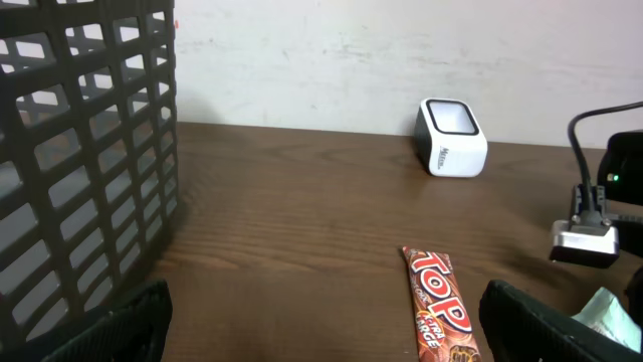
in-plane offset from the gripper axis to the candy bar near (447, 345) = 9.6 cm right, then 15.1 cm down
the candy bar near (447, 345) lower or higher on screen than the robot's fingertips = lower
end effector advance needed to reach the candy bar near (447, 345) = 9.9 cm
